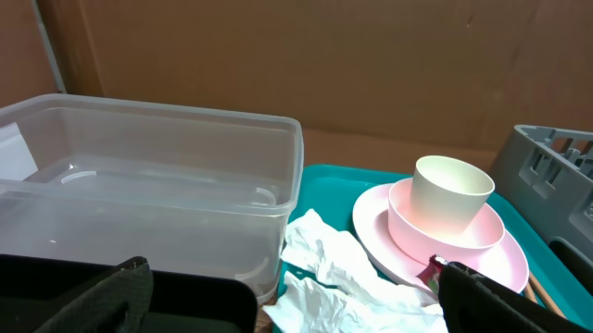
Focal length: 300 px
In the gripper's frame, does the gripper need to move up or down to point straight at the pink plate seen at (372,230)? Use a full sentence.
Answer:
In the gripper's frame, pointing straight at the pink plate seen at (372,230) requires the gripper to move down.
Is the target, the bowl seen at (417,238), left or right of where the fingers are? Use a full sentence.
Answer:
To bring the tool in line with the bowl seen at (417,238), nudge it right.
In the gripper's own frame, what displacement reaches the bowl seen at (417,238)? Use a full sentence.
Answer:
The hand-frame displacement from the fingertips to the bowl seen at (417,238) is 11.9 cm to the right, 12.0 cm down and 16.4 cm forward.
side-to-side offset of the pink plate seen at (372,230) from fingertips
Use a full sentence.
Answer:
The left/right gap between the gripper fingers and the pink plate seen at (372,230) measures 8.6 cm to the right.
